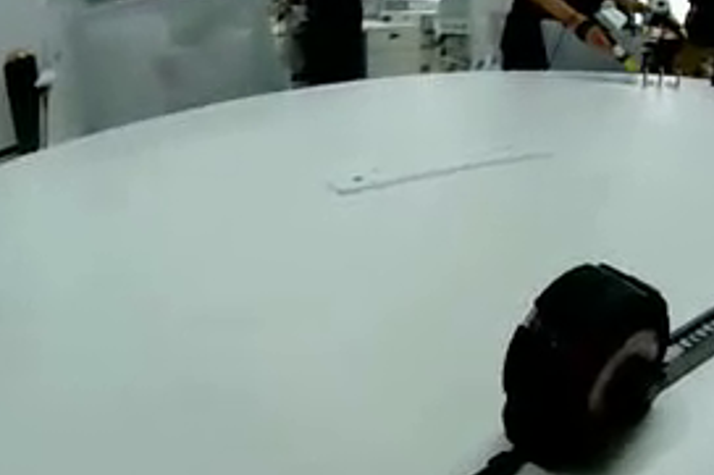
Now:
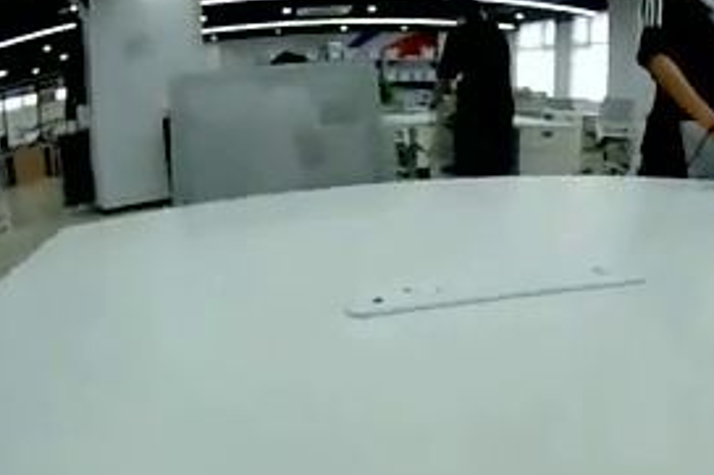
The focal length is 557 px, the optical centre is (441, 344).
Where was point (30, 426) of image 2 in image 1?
[102, 322]
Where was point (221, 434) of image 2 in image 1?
[303, 285]
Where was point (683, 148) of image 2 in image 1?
[544, 43]
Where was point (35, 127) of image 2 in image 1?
out of view
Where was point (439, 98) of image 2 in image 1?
[288, 9]
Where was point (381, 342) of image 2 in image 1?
[382, 209]
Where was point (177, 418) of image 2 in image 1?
[253, 282]
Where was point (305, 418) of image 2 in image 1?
[363, 264]
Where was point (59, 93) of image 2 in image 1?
out of view
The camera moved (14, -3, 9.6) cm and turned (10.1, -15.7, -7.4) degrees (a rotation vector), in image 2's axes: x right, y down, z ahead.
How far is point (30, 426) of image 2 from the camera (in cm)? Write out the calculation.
In image 1: (102, 322)
Lens distortion: too large to triangulate
Depth ≈ 30.0 cm
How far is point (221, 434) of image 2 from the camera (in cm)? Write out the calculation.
In image 1: (303, 285)
Lens distortion: too large to triangulate
Depth ≈ 30.4 cm
